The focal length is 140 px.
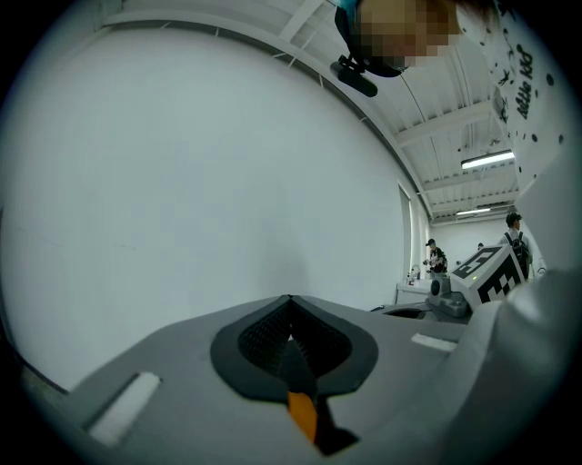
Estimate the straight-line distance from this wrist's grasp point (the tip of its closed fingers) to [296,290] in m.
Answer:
0.542

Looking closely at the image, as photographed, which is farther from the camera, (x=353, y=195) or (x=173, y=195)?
(x=353, y=195)

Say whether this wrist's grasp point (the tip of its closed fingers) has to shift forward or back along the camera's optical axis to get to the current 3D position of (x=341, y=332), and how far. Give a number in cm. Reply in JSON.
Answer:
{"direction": "back", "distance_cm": 5.2}

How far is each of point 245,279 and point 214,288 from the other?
12.0 cm

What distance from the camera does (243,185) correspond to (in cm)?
51.7

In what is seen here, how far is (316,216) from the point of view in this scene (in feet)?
2.334

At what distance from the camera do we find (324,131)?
0.837 metres

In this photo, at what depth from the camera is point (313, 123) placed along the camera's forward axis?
0.787m

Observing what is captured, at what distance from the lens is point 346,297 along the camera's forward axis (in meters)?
0.790

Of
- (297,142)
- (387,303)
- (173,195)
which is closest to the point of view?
(173,195)

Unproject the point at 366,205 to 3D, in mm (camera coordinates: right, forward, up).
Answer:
(609, 1017, 206)

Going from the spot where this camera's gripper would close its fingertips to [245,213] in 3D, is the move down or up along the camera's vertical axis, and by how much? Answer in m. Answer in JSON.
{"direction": "up", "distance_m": 0.121}

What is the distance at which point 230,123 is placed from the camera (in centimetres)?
49.7

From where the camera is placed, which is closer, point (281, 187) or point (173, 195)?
point (173, 195)

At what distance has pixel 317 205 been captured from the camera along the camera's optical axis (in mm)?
723

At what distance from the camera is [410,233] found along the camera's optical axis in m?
2.358

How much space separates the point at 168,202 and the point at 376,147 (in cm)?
195.9

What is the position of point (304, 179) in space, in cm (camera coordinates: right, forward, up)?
(6.7, 68.9, 27.1)

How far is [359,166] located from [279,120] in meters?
0.757

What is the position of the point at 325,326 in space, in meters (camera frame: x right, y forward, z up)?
(0.019, 0.068, -0.055)

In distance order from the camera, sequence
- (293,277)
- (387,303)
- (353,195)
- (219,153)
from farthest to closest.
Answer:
1. (387,303)
2. (353,195)
3. (293,277)
4. (219,153)

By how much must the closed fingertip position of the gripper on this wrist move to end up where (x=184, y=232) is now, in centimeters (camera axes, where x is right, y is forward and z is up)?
(-36.6, 28.2, 5.0)

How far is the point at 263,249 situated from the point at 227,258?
0.142 meters

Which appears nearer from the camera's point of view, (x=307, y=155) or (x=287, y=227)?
(x=287, y=227)

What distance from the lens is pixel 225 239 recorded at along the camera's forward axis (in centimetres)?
46.6

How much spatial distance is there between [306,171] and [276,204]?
275 mm

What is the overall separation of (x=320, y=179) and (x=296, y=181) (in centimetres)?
18.1
